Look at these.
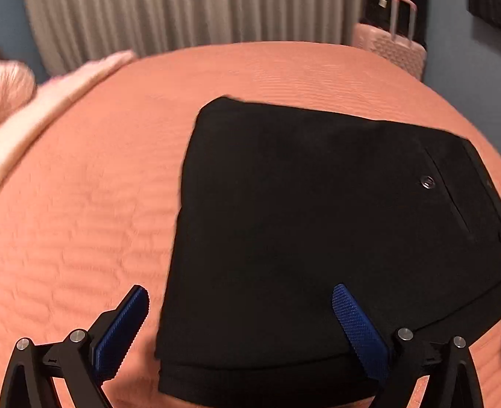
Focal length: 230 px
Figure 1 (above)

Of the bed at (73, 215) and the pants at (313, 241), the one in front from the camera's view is the pants.
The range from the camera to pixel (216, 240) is 13cm.
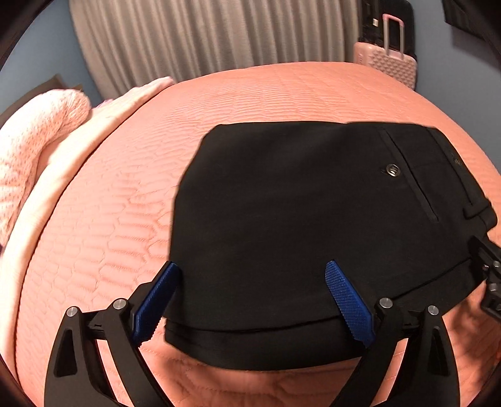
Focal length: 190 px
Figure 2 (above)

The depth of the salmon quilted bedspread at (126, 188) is 25cm.
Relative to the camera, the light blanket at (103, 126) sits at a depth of 44cm.
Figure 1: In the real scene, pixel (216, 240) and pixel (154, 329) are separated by 6cm, point to point.
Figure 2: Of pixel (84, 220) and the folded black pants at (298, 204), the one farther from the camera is pixel (84, 220).
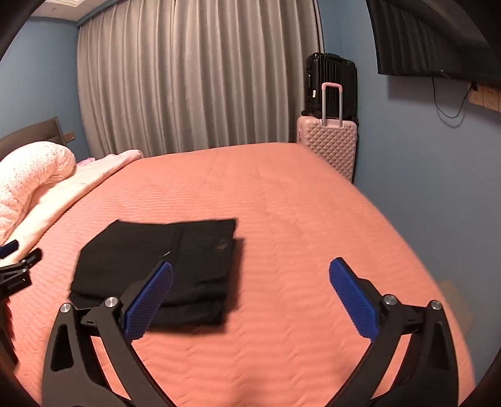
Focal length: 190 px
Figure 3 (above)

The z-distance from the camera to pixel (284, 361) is 17cm.
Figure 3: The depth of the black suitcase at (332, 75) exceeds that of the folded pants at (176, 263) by 74cm.
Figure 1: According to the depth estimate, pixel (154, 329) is 11cm from the camera.
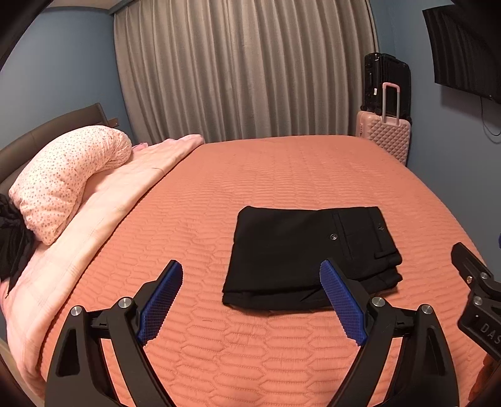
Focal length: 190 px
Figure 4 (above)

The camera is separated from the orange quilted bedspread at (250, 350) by 23cm.
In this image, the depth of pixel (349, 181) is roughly 60cm.
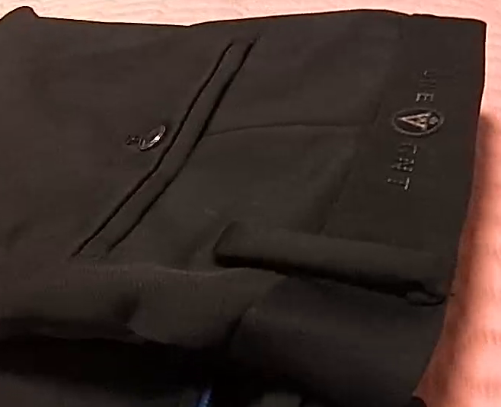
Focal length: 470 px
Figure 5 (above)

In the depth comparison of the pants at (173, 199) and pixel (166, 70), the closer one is the pants at (173, 199).
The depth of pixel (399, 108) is 18cm.
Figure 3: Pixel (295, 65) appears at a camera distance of 124cm.
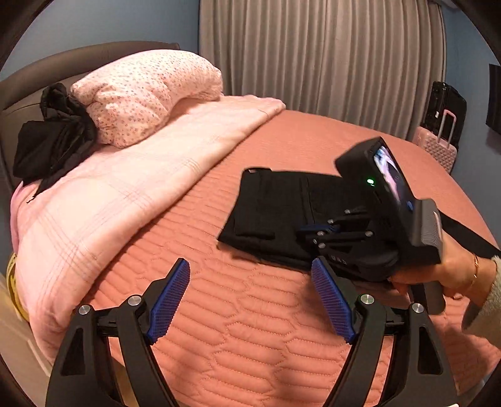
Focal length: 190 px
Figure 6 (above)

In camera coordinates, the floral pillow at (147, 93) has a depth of 46cm.
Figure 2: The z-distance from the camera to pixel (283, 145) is 18cm.
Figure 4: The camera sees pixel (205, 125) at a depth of 158cm.
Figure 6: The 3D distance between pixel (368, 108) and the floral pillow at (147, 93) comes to 170cm.
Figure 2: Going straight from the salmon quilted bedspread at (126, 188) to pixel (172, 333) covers 23cm.
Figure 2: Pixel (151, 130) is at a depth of 38cm.
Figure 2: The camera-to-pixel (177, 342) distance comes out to 10cm.
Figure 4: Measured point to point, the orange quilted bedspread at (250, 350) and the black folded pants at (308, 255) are 19cm apart.
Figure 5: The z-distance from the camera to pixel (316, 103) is 20cm.
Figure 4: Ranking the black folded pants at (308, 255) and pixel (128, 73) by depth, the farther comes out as pixel (128, 73).
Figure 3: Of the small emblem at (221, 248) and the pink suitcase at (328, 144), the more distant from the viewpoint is the pink suitcase.
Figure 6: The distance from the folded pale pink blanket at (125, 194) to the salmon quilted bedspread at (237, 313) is 25cm.
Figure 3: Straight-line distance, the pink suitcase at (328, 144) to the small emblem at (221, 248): 119cm.
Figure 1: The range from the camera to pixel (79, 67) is 103cm.
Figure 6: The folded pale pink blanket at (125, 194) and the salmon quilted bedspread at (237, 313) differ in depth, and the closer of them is the salmon quilted bedspread.
